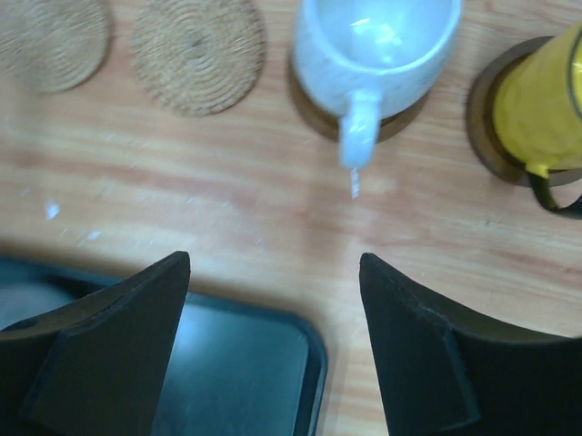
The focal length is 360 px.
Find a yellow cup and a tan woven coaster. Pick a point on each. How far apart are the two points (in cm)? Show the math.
Yellow cup: at (538, 99), depth ≈ 20.0 cm
Tan woven coaster: at (198, 49), depth ≈ 27.7 cm
Difference in the image plane ≈ 22.4 cm
Depth difference = 27.7 - 20.0 = 7.7 cm
Straight-line distance = √(difference in the image plane² + depth difference²) = √(22.4² + 7.7²) = 23.7 cm
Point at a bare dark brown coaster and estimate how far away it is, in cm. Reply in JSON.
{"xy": [494, 156], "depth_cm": 26.0}
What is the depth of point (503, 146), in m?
0.26
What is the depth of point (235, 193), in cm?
28.5
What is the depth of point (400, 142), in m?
0.27
